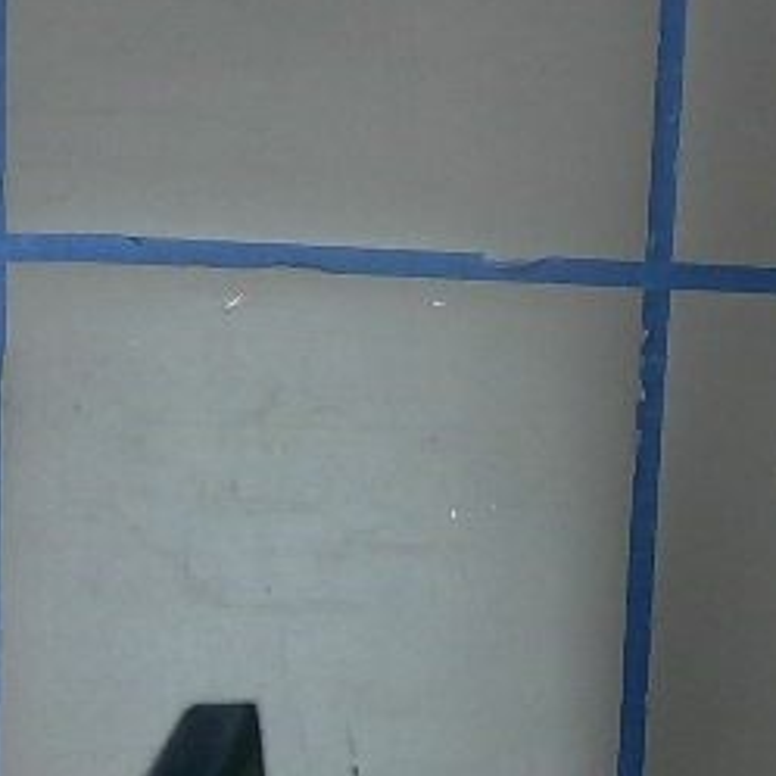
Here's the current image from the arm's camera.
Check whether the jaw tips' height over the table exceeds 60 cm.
nope
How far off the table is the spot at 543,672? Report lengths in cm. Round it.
0 cm
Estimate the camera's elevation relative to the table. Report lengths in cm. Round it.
53 cm
